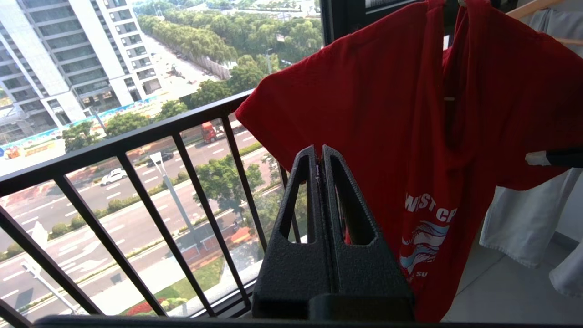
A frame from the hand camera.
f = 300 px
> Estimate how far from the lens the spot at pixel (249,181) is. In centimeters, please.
89.4
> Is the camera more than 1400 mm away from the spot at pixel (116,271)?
no
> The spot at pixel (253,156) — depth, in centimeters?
87.4
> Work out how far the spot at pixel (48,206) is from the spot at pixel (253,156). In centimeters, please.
49.7
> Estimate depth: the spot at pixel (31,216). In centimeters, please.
65.2
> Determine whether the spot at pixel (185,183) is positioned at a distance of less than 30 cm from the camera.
no
